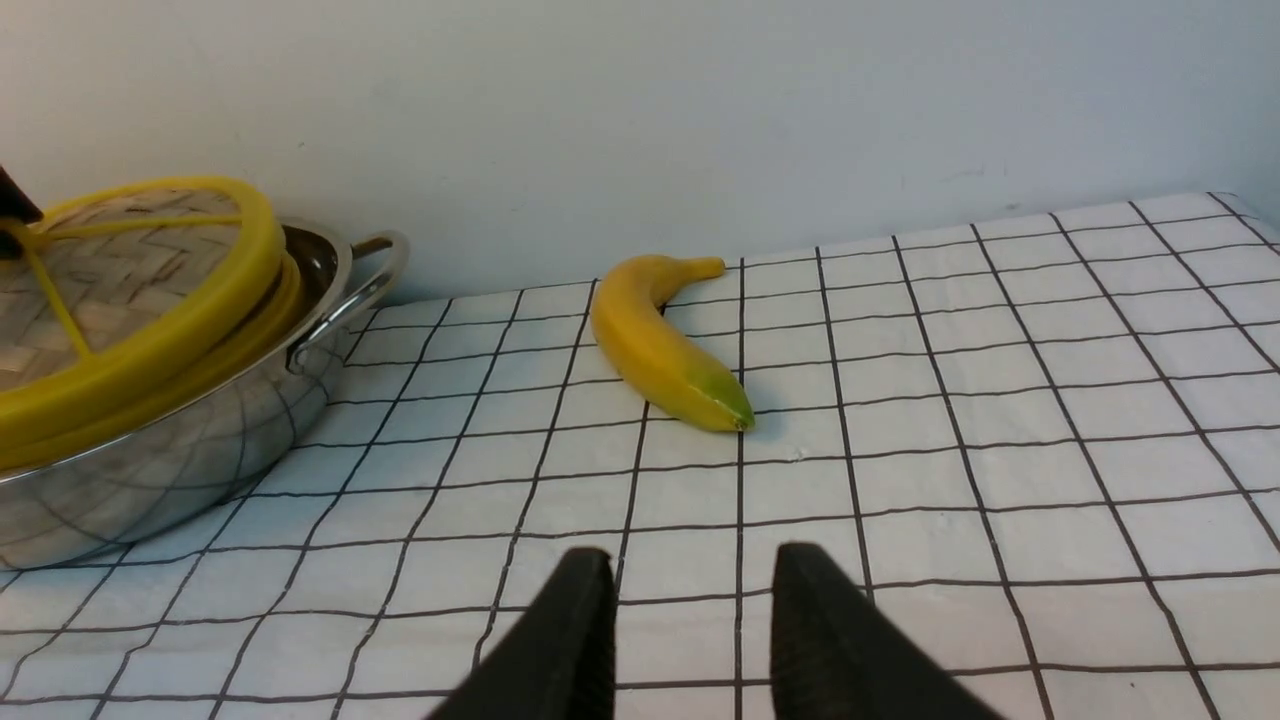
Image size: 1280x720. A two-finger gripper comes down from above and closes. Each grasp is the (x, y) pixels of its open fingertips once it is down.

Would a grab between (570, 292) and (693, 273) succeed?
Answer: No

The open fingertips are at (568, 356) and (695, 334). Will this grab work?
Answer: Yes

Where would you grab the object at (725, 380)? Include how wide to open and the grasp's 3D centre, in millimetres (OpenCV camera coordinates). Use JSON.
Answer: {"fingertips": [[568, 369], [711, 343]], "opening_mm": 76, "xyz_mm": [-10, -10, 473]}

